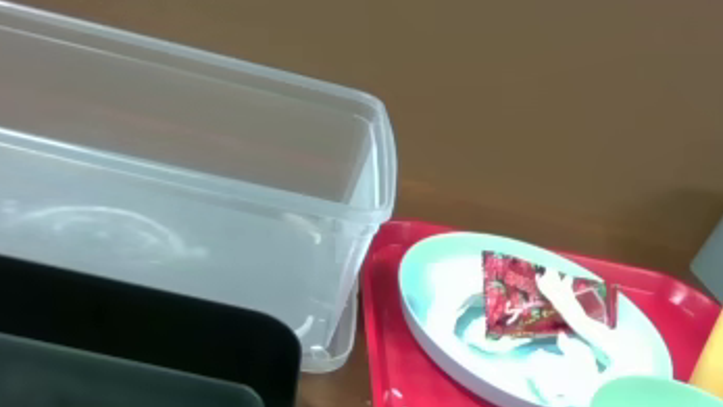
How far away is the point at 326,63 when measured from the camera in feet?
1.92

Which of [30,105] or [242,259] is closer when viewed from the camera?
[242,259]

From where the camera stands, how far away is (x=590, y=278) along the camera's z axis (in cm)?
47.0

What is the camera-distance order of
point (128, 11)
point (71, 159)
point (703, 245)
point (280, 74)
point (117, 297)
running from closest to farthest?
point (71, 159) < point (117, 297) < point (280, 74) < point (128, 11) < point (703, 245)

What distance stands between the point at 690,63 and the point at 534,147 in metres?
0.15

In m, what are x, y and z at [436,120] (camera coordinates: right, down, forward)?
(0.067, -0.074, 0.610)

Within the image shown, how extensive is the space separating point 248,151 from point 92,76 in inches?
4.51

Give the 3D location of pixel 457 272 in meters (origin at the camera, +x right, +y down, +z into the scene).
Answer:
(0.068, 0.049, 0.479)

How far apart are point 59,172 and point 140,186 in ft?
0.12

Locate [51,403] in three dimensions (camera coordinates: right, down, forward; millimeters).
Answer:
(-139, 90, 299)

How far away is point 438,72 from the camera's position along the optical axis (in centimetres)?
59.0

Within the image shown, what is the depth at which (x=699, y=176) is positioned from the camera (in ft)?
2.11

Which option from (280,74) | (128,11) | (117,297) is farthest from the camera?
(128,11)

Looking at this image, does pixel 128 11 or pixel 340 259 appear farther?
pixel 128 11

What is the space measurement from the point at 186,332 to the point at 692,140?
0.51 m

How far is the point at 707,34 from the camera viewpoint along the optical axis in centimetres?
58.1

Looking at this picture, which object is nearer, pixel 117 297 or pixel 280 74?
pixel 117 297

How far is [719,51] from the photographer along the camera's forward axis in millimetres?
588

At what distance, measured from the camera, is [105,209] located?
314mm

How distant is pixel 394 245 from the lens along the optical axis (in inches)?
19.77

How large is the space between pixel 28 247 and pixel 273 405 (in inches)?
5.57

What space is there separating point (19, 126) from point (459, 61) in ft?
1.14

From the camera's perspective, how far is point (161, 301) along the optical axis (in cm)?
32.4
